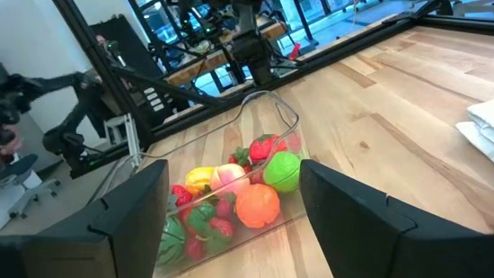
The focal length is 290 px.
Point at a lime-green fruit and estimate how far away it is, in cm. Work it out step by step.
Position in the image: (282, 169)
Endpoints: (282, 151), (282, 192)
Span in pixels = 192 − 151 = 41 px
Real span ≈ 4.3 cm
Depth = focal length × real span / span in pixels = 290 × 4.3 / 41 = 30.4 cm
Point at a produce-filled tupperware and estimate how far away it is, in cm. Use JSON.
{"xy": [216, 222], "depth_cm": 31.6}
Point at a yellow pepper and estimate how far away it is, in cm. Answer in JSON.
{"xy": [198, 176], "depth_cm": 37.6}
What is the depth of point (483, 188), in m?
0.258
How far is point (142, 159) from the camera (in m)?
0.746
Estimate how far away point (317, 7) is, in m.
3.473
